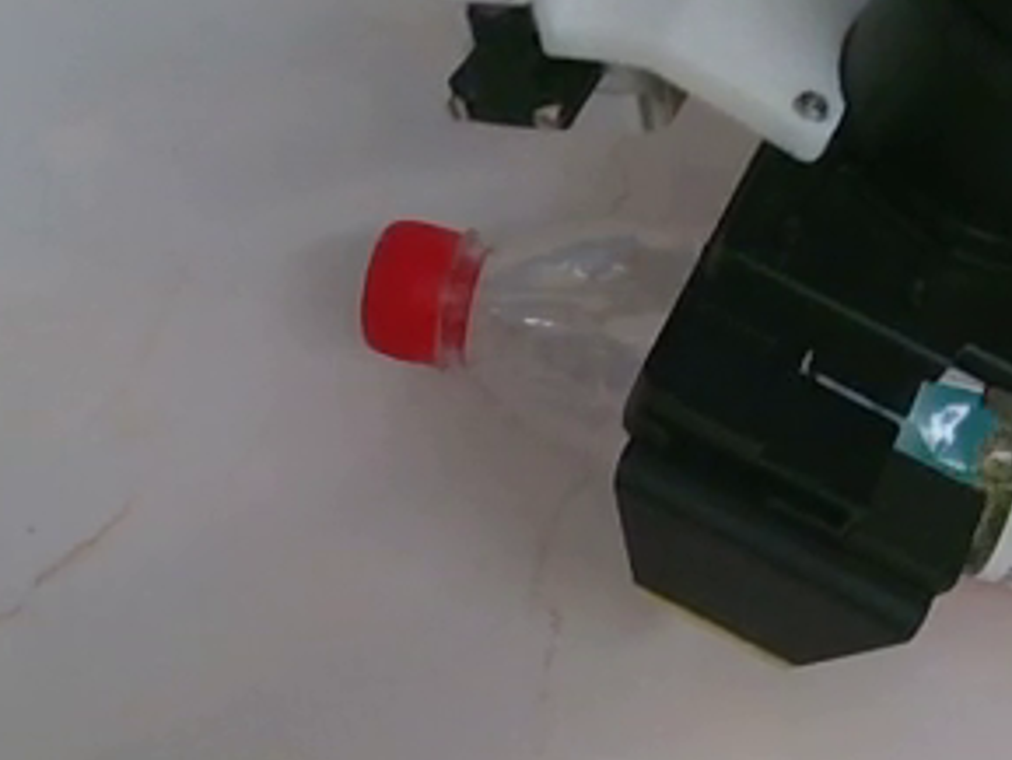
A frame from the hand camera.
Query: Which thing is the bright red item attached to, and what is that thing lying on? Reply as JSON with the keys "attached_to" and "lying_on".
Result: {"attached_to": "clear plastic bottle", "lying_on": "pale veined surface"}
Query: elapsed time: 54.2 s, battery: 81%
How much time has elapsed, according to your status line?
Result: The elapsed time is 54.2 s.
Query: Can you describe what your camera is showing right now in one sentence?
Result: A clear plastic bottle with a red cap lies on a pale, faintly veined surface, partly hidden behind black and white robot gripper parts.
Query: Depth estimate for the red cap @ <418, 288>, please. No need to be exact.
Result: 31 centimetres
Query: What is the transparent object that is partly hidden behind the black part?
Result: A plastic bottle
